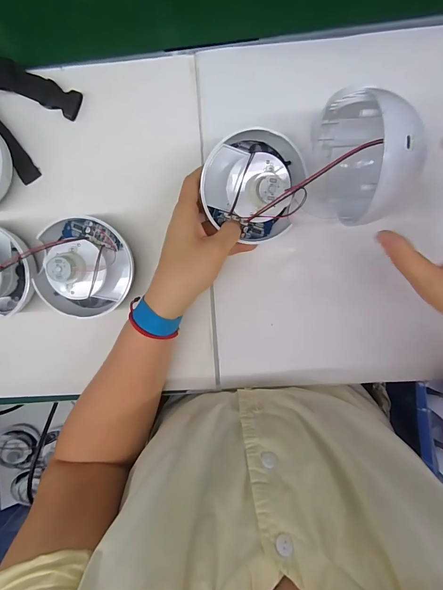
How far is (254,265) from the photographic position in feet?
1.282

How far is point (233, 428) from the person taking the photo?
0.279 metres

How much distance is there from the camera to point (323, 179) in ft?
1.143

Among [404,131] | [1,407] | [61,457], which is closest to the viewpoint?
[404,131]

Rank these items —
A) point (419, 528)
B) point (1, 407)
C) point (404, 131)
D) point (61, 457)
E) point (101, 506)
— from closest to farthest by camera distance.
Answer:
point (419, 528)
point (404, 131)
point (101, 506)
point (61, 457)
point (1, 407)

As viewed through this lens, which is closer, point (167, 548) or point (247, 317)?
point (167, 548)

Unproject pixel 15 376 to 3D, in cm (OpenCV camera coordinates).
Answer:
(-29.3, 11.6, 45.0)

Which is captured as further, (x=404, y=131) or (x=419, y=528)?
(x=404, y=131)

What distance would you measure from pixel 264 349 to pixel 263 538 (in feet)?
0.698

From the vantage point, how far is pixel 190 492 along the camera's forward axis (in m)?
0.234

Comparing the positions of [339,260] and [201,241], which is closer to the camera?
[201,241]

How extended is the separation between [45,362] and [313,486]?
39.9 centimetres

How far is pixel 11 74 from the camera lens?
1.098 ft

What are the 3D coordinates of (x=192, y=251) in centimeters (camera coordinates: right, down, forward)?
(-2.6, -4.0, 29.0)

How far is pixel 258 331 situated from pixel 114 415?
0.621ft

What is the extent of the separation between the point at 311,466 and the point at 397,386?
0.417 metres

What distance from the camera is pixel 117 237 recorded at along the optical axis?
340mm

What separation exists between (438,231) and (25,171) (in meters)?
0.459

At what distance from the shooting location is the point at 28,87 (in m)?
0.342

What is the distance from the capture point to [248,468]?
242 mm

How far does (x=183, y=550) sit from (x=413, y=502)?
155 millimetres

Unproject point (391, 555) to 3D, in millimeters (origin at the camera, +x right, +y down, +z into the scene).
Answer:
(98, 150, 183)

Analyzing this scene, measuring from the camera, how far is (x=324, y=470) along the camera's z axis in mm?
230
